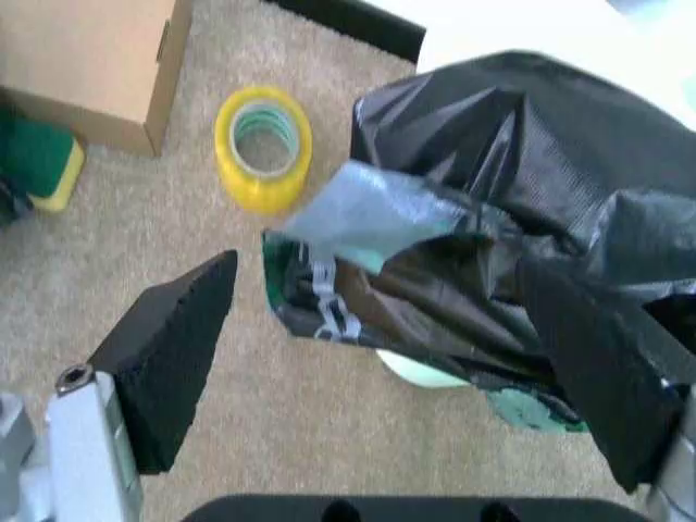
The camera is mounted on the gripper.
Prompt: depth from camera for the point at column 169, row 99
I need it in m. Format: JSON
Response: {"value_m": 0.461}

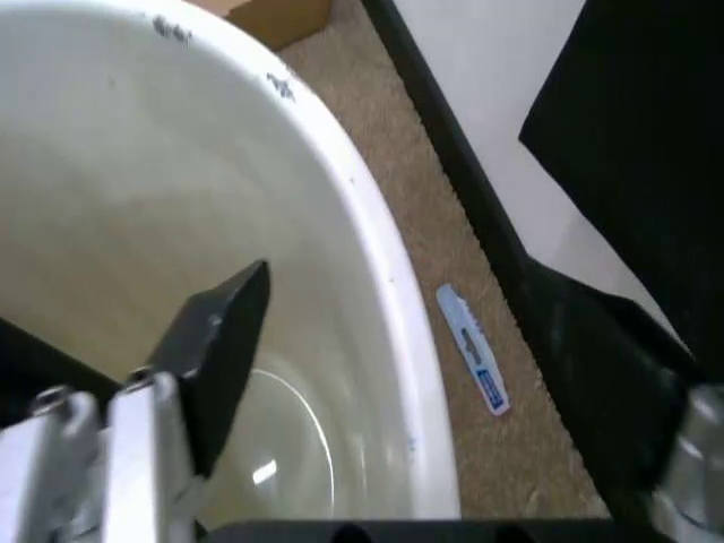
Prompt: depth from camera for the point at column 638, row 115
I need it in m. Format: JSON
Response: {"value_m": 0.137}

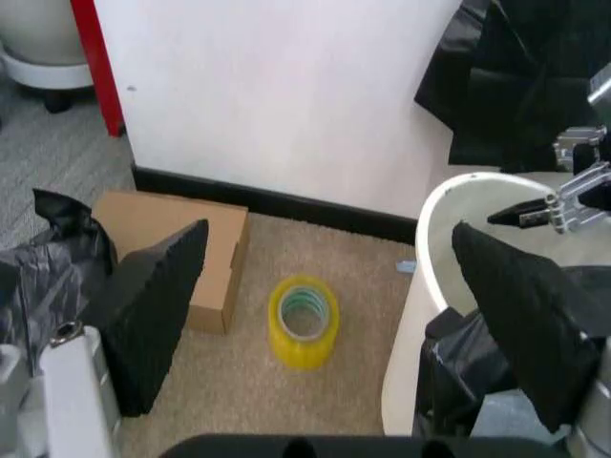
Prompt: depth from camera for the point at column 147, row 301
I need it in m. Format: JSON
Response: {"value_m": 0.085}

